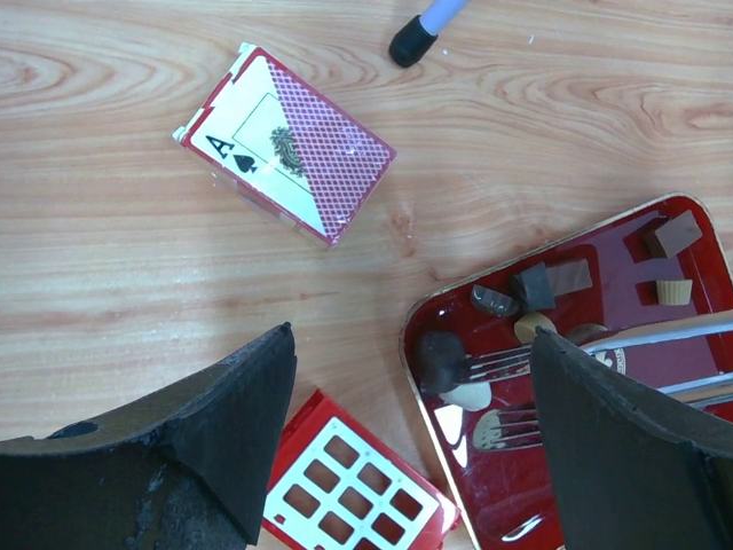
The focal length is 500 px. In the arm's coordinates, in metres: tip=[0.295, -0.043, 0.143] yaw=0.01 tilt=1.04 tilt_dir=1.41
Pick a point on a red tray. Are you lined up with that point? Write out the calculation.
Red tray: at (497, 480)
Going straight down, the gripper lands at: (344, 338)
Offset right in the picture ~ 0.093 m
Offset up in the picture ~ -0.083 m
Picture right, in the arm's axes = (cos(yaw), sin(yaw)) = (cos(0.01), sin(0.01)) = (1.000, 0.010)
Picture up, in the arm's axes = (-sin(yaw), cos(yaw)) = (-0.010, 1.000)
Move = offset right * picture right + offset up * picture up = 0.093 * (1.000, 0.010) + (-0.083) * (-0.010, 1.000) = (0.094, -0.082) m
Goal = tip + move = (0.295, -0.043) + (0.094, -0.082) = (0.389, -0.125) m
Distance to move = sqrt(0.094**2 + (-0.082)**2) = 0.125 m
Lined up (within 0.02 m)? 0.125 >= 0.02, so no
